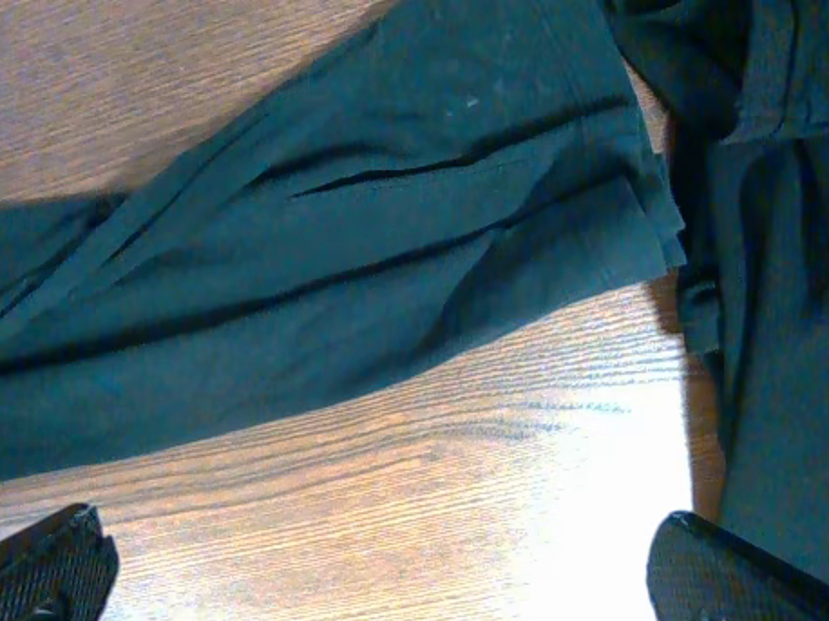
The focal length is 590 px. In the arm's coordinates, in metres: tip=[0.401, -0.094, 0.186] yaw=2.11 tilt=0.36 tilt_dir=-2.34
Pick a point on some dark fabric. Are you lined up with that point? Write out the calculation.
Dark fabric: at (809, 87)
Where the gripper would land: (420, 365)
Gap right in the picture ≈ 0.145 m
Gap up in the picture ≈ 0.114 m
Picture right, in the arm's axes = (cos(yaw), sin(yaw)) = (cos(2.11), sin(2.11)) = (-0.513, 0.858)
Picture up, in the arm's axes = (-sin(yaw), cos(yaw)) = (-0.858, -0.513)
Move = gap right * picture right + gap up * picture up = 0.145 * (-0.513, 0.858) + 0.114 * (-0.858, -0.513) = (-0.172, 0.066) m
New position = tip + move = (0.401, -0.094) + (-0.172, 0.066) = (0.229, -0.028) m
Length of the move = sqrt((-0.172)^2 + 0.066^2) = 0.184 m
Lined up (within 0.02 m)? 0.184 >= 0.02, so no
